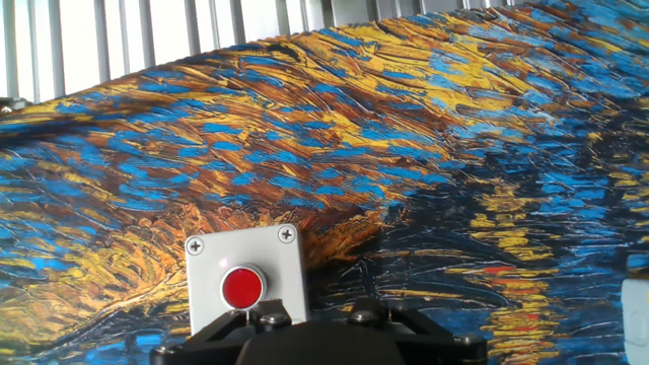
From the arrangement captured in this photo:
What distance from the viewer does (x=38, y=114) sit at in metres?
0.362

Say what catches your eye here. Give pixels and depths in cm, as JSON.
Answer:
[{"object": "red button", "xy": [241, 287], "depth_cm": 28.3}]

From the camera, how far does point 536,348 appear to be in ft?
1.218

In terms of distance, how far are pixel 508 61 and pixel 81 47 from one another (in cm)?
37.2

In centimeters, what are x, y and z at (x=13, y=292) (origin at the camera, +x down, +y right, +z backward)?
(9.2, -25.5, -37.2)

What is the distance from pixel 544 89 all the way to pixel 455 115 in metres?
0.080

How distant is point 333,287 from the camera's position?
0.376 metres

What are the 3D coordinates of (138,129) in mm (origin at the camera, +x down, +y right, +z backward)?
(-42, -161, -390)

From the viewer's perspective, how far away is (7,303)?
14.59 inches

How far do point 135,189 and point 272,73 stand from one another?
15.0 centimetres

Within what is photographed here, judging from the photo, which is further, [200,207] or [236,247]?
[200,207]

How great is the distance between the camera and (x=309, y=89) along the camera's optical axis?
39.6 centimetres

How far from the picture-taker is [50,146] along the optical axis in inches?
15.25

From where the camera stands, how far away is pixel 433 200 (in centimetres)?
38.6

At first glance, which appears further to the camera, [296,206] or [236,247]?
[296,206]

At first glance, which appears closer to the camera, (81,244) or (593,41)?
(81,244)

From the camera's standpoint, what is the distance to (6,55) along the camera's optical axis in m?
0.398

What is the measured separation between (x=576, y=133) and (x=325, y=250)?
23.7cm
